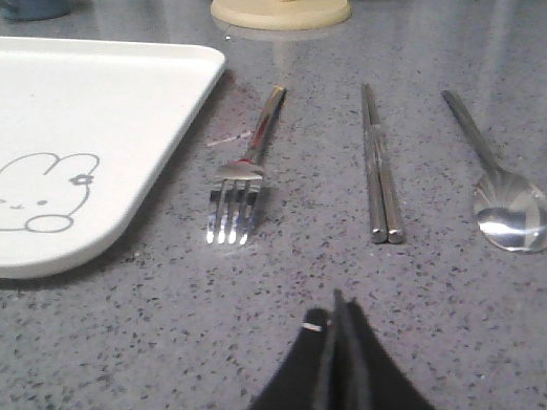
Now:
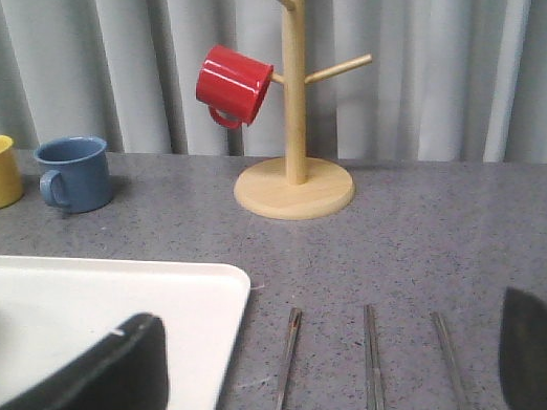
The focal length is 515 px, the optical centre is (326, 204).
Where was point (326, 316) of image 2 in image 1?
[316, 93]
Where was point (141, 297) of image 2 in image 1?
[95, 69]
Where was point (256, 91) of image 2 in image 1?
out of view
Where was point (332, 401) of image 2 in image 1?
[322, 150]
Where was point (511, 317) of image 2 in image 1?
on the gripper
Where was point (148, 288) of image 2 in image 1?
[103, 68]
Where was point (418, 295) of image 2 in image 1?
[425, 80]
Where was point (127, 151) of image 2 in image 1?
out of view
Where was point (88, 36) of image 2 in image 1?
out of view
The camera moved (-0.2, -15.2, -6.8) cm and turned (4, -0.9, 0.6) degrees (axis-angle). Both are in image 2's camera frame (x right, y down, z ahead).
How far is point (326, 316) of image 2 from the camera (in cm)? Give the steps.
Match in image 1: (316, 93)
Lens distortion: small
Corrected for the turn = (316, 93) rotated by (-4, 0.9, -0.6) degrees = (323, 130)
Shift in y = 130 − 316 = -186 px
Pixels from centre = 130 − 204 = -74 px
Depth = (focal length × move down − pixels from centre × move ahead) / shift = (515 × (-15.2) − (-74) × (-6.8)) / (-186) = (-7828 − 503.2) / (-186) = -8331.2 / (-186) = 44.8 cm
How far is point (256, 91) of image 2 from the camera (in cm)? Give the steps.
Match in image 1: out of view, so can't triangulate
Depth by eye ≈ 56.7 cm
